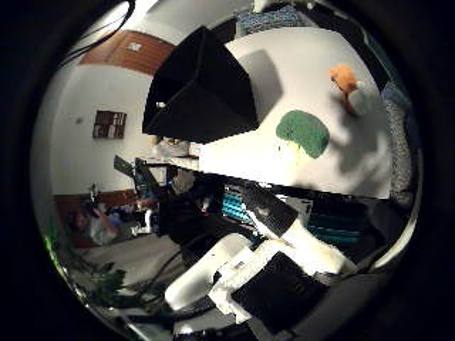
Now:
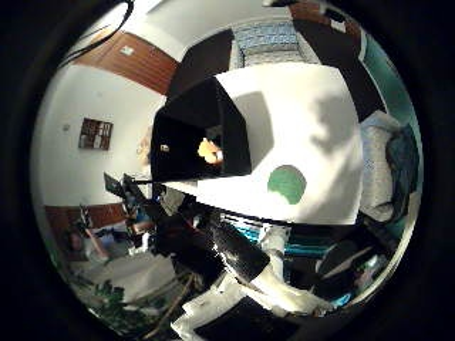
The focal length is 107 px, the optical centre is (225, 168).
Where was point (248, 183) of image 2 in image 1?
[255, 142]
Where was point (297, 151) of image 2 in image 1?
[312, 99]
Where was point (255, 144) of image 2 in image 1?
[261, 98]
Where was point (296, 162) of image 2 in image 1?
[312, 110]
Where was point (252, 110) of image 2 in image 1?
[255, 66]
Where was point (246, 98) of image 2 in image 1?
[250, 57]
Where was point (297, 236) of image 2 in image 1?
[320, 216]
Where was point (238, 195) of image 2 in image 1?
[243, 157]
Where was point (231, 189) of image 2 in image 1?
[235, 151]
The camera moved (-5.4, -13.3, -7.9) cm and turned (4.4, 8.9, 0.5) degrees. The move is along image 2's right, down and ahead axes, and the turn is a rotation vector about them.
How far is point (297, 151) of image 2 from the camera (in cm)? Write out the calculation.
Match in image 1: (312, 99)
Lens distortion: too large to triangulate
Depth ≈ 37.4 cm
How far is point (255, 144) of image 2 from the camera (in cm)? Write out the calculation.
Match in image 1: (261, 98)
Lens distortion: too large to triangulate
Depth ≈ 45.5 cm
